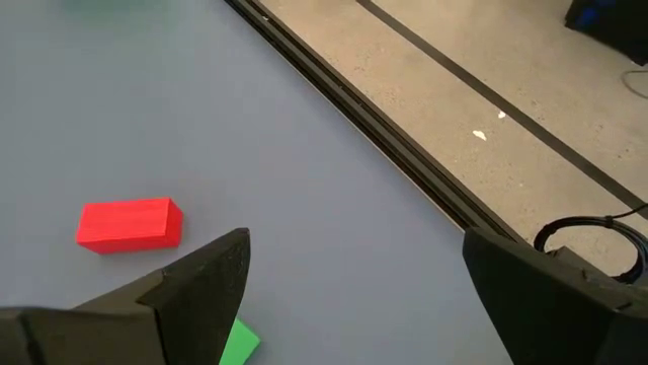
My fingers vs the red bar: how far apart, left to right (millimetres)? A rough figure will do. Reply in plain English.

Relative to the jaws, the side-to-side position of the red bar is 148 millimeters to the left.

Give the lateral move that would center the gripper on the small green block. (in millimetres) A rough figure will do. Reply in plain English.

The side offset from the fingertips to the small green block works out to 64 millimeters to the left.

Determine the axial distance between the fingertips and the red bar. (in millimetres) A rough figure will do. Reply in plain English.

In the gripper's forward direction, the gap from the tips to the red bar measures 108 millimeters.

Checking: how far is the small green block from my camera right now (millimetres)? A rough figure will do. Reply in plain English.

The picture puts the small green block at a depth of 208 millimeters.

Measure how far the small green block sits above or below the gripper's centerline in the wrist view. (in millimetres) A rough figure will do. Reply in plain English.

According to the wrist camera, the small green block sits relative to the claw's center line at 112 millimeters down.

